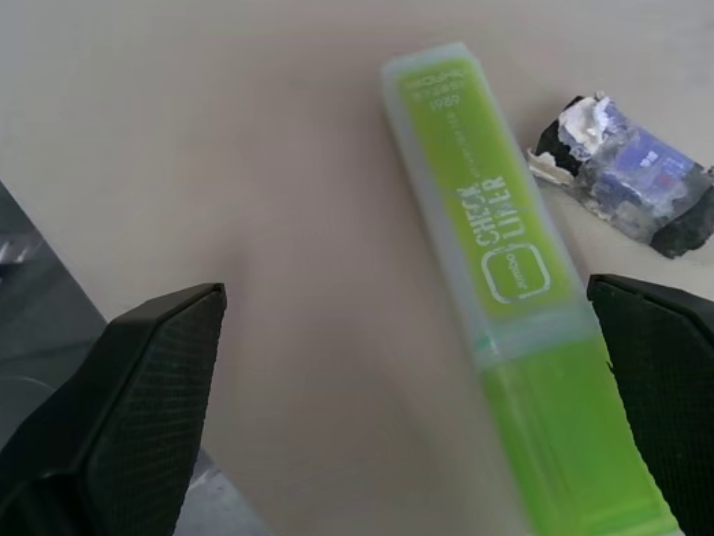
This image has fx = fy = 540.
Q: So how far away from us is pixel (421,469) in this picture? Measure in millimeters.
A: 116 millimeters
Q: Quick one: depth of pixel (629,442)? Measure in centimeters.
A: 9.7 centimeters
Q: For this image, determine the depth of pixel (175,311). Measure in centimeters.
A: 8.1 centimeters
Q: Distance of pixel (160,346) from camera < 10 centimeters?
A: yes
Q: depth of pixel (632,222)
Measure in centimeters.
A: 12.6 centimeters
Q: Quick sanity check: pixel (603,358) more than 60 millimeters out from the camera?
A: yes
